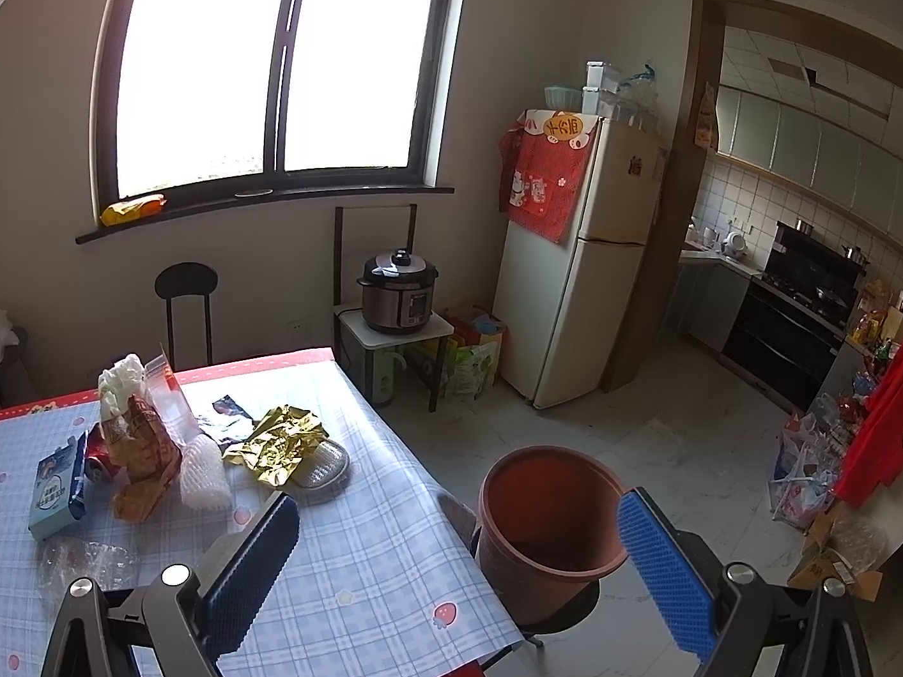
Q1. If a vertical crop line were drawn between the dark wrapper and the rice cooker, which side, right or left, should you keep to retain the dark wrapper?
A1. Left.

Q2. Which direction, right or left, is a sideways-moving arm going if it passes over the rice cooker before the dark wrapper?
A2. Left.

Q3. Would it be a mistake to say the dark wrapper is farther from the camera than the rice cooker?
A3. Yes.

